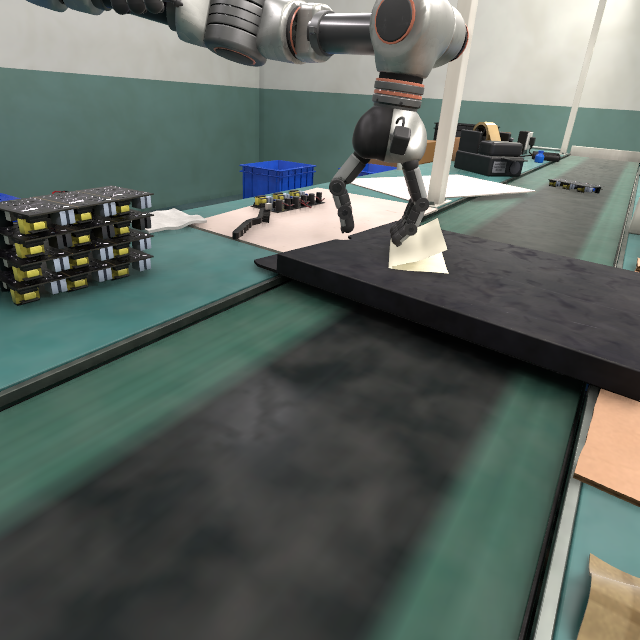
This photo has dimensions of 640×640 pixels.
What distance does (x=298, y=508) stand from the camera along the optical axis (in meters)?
0.266

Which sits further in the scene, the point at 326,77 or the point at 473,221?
the point at 326,77

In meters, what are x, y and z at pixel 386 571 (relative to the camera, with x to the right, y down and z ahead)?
(0.033, 0.124, 0.234)

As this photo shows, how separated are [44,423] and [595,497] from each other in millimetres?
349

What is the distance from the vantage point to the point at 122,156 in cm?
366.0

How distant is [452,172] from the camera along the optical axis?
5.177 ft

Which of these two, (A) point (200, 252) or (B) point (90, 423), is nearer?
(B) point (90, 423)

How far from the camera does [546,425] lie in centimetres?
35.1

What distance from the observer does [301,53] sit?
696mm

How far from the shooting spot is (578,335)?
45.1cm

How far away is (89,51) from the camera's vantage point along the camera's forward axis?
10.626 ft

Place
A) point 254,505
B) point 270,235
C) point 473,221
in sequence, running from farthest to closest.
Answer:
point 473,221
point 270,235
point 254,505

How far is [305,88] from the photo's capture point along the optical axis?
443.8cm

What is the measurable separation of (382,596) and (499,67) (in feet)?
13.416

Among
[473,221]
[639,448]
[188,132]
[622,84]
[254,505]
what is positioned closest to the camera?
[254,505]

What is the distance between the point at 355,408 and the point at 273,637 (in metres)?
0.175

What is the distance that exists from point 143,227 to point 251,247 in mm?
172

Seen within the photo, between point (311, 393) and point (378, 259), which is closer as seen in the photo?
point (311, 393)

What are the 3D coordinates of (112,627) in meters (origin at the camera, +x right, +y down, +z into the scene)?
(-0.089, 0.131, 0.202)

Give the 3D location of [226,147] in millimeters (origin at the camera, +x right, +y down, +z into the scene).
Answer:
(-900, -1661, 4552)

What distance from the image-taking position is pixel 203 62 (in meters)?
4.057

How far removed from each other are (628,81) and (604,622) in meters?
3.933

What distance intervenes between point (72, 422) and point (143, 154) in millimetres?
3964
